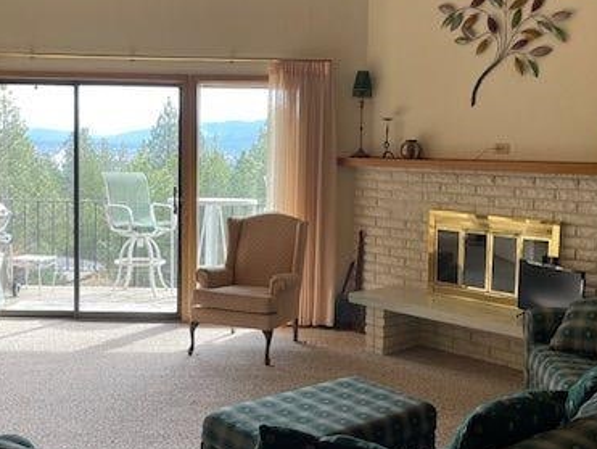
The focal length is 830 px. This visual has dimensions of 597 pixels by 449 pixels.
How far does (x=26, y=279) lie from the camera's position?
278 inches

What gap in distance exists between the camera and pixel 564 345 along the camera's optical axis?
14.3ft

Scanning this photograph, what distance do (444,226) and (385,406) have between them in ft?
9.15

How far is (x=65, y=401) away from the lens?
4.75 metres

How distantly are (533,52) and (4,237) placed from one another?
444 centimetres

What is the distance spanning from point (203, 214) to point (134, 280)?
2.69 feet

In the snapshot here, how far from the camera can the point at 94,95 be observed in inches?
266

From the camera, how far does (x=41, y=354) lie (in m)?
5.76

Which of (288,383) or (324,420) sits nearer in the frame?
(324,420)

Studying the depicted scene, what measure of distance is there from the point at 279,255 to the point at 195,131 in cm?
132

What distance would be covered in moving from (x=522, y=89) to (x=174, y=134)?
9.18 feet

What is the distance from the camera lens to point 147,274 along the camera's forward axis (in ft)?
23.0

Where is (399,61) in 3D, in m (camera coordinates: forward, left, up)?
(6.44, -0.78, 1.26)

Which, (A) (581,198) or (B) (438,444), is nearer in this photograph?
(B) (438,444)

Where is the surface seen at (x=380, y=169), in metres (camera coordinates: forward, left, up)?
(6.57, -0.65, 0.43)

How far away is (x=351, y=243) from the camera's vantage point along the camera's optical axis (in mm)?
6880

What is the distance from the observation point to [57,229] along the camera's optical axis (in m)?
6.91

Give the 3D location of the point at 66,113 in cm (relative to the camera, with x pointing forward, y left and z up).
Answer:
(677, 190, 91)

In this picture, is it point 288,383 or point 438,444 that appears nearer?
point 438,444

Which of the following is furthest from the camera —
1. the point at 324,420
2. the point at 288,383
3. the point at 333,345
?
the point at 333,345

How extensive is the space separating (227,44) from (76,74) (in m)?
1.25

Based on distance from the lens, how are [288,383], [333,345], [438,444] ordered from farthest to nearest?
[333,345] → [288,383] → [438,444]

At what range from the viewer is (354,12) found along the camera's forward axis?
6.68 metres
